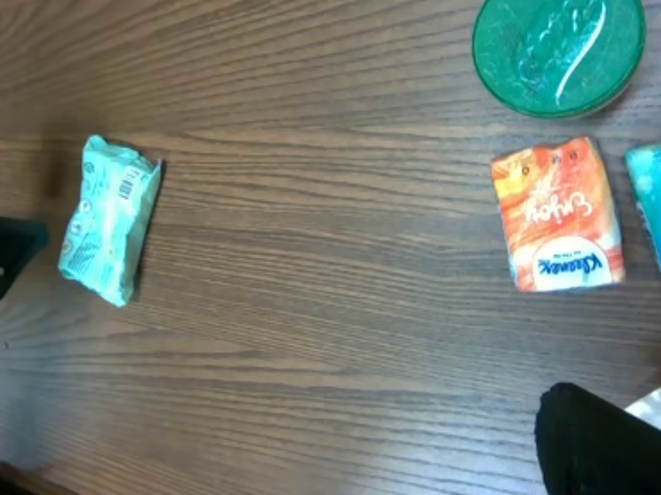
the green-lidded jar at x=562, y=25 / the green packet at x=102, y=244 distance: 37.0 cm
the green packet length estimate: 12.5 cm
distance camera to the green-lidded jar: 23.6 cm
